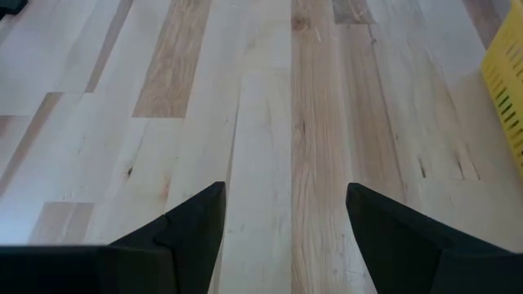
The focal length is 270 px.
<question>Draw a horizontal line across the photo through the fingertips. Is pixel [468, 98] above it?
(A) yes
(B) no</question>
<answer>A</answer>
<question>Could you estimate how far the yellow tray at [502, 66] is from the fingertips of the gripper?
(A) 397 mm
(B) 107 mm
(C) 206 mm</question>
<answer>C</answer>
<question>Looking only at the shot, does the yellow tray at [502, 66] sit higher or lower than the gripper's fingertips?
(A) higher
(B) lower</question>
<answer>A</answer>
